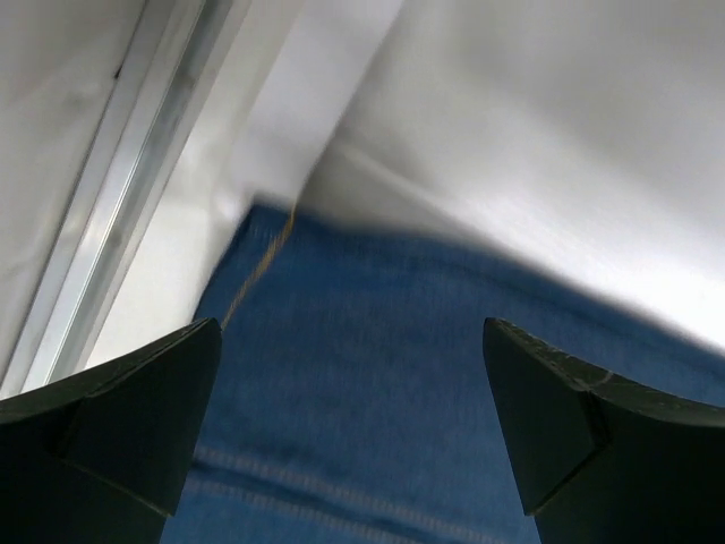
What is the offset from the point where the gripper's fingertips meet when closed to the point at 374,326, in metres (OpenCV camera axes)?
(0.010, 0.007, 0.061)

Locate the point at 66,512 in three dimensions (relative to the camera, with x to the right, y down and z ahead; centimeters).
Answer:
(-5.1, 4.0, 7.4)

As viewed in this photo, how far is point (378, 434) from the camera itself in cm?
23.2

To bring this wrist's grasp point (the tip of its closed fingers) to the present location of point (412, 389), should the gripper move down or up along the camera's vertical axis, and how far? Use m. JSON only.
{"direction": "down", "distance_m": 0.040}

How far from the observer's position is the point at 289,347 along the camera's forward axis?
0.210m

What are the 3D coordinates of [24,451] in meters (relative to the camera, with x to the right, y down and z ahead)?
(-0.050, 0.026, 0.065)

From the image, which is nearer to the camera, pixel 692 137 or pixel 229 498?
pixel 692 137

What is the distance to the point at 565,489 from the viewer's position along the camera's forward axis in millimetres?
86

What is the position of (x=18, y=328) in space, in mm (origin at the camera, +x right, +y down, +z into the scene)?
(-175, 25, 221)

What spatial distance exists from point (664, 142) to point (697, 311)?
0.091 m

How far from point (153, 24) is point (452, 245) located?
150mm

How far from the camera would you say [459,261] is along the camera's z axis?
20.2 cm

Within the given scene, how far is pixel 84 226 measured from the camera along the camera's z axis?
0.661 feet

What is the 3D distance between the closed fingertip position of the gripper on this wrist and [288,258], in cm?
5.9

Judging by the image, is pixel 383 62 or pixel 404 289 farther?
pixel 404 289

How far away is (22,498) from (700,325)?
277 mm

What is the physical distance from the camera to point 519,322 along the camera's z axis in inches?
8.50

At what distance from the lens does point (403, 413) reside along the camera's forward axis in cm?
22.9

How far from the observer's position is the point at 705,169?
199 mm

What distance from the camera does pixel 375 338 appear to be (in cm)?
21.2

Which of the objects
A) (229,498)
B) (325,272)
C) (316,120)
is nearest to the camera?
(316,120)

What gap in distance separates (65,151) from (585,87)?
0.715 feet

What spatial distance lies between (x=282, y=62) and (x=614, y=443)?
0.152 meters

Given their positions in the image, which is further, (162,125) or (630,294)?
(630,294)

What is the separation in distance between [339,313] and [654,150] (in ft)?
0.519

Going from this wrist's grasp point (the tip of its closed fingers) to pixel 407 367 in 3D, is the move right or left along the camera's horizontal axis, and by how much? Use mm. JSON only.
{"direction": "right", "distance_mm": 26}

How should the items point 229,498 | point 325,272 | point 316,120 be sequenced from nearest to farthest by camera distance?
point 316,120
point 325,272
point 229,498
